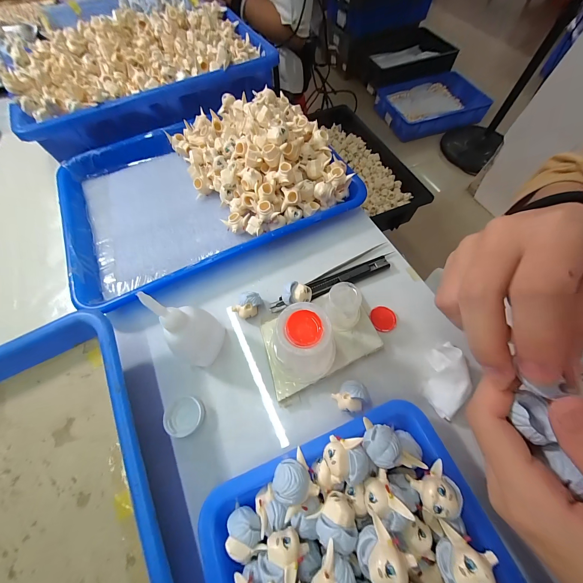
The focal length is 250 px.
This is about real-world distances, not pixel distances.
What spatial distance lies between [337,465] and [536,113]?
4.811 ft

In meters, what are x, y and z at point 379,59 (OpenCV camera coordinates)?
(0.622, -1.645, 1.754)

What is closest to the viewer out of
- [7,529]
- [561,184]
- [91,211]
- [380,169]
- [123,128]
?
[7,529]

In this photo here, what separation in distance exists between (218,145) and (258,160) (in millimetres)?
81

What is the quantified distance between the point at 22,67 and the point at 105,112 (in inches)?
5.95

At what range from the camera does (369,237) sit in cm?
29.4

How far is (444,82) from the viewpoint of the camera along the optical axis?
1.634 m

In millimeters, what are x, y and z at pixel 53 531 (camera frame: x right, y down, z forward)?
(-164, 165, 170)

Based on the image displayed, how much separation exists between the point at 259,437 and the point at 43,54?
587 mm

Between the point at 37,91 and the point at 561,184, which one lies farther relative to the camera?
the point at 37,91

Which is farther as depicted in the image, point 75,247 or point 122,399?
point 75,247

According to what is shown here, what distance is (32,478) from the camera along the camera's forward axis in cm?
18.1

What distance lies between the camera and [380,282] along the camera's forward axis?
265 millimetres

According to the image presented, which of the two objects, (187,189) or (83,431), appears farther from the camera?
(187,189)

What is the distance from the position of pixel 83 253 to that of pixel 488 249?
35.6cm

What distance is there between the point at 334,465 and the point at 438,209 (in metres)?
1.519

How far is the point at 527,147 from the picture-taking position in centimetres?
105.4

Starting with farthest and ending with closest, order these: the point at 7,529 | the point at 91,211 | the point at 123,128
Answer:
the point at 123,128 → the point at 91,211 → the point at 7,529

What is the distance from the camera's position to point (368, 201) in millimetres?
649

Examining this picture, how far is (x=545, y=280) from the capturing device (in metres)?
0.100

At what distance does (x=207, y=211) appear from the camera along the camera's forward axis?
309 mm

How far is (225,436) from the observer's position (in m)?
0.205

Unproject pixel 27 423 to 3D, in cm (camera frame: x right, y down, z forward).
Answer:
(-20.7, 10.4, 19.4)
